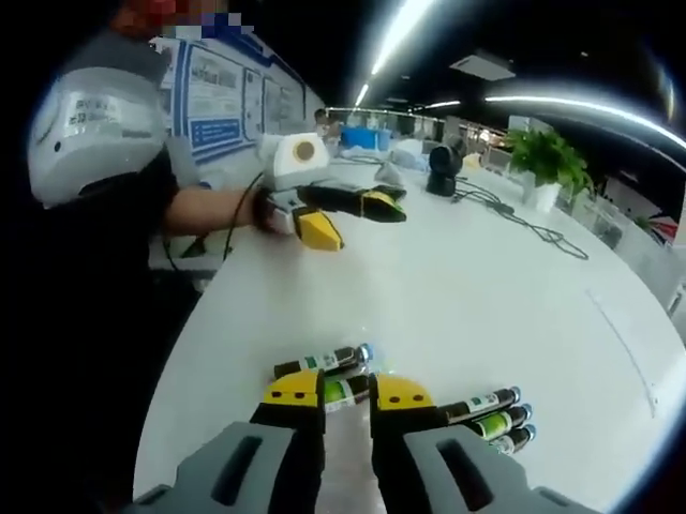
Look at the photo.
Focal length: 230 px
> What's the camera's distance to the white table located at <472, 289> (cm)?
25
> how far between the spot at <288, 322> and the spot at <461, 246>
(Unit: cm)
28
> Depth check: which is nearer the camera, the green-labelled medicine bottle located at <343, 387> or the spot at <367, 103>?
green-labelled medicine bottle located at <343, 387>
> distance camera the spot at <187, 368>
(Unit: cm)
14
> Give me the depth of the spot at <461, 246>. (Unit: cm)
34
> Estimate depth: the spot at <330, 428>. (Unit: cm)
12
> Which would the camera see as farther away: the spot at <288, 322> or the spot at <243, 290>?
spot at <243, 290>
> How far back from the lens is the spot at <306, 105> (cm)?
459
